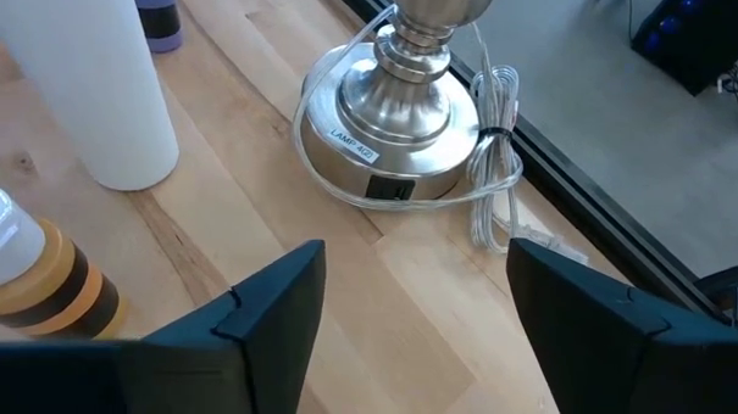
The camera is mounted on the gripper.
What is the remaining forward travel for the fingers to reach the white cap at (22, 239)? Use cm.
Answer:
0.9 centimetres.
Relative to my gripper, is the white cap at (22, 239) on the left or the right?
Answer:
Left.
